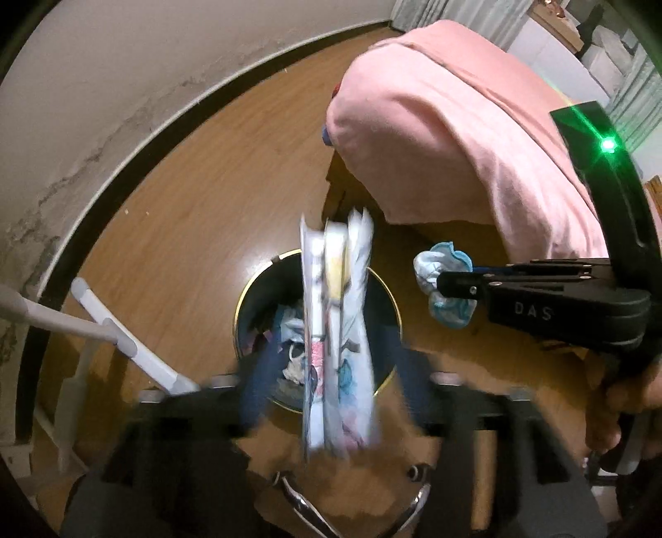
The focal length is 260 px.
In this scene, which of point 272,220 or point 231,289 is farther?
point 272,220

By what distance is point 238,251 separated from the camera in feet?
2.03

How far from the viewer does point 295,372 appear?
20.07 inches

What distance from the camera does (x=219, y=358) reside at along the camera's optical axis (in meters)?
0.52

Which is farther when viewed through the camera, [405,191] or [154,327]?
[154,327]

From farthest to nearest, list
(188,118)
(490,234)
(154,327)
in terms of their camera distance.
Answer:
(188,118)
(154,327)
(490,234)

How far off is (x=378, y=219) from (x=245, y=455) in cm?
74.0

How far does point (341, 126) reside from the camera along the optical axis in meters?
0.30

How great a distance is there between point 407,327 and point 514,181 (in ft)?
1.54

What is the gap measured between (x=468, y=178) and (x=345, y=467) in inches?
26.16

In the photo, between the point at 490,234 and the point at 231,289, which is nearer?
the point at 490,234

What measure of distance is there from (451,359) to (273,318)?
0.50 meters

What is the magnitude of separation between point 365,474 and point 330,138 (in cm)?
73.6

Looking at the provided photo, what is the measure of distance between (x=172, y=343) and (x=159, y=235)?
295 millimetres

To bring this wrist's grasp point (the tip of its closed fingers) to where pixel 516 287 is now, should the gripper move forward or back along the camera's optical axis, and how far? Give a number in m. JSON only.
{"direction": "back", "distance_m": 0.041}

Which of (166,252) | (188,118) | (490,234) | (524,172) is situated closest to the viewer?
(524,172)

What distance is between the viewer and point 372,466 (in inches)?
19.81

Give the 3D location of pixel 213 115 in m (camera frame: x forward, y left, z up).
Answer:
(0.764, 0.447, 0.582)

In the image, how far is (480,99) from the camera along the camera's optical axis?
38.7 cm

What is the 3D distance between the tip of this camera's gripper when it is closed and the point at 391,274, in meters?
0.58

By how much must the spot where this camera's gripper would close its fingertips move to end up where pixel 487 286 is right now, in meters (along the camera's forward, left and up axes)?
(-0.029, -0.072, 0.027)

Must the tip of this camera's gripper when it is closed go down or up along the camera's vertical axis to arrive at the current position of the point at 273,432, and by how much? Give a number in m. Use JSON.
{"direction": "down", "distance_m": 0.349}

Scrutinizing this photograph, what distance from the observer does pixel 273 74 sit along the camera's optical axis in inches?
36.06

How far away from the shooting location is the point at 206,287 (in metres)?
0.57

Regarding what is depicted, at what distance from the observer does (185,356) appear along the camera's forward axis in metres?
0.51

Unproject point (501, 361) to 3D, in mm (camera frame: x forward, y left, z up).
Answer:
(662, -561, -307)

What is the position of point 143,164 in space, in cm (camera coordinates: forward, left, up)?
(59.3, 59.4, 32.8)
